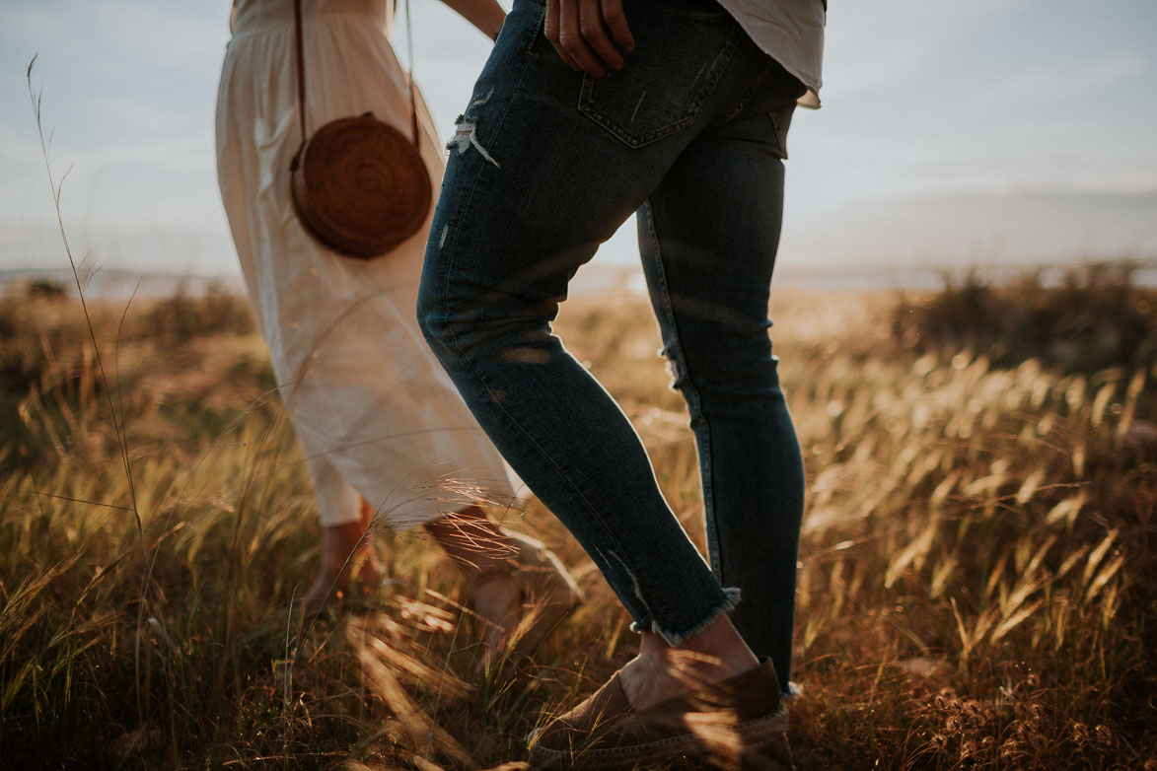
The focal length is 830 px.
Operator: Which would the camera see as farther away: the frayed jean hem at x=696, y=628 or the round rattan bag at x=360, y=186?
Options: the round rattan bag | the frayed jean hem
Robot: the round rattan bag
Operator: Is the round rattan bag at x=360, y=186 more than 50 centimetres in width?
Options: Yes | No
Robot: No
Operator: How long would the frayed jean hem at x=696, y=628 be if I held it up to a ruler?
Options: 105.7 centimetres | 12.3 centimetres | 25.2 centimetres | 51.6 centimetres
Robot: 12.3 centimetres
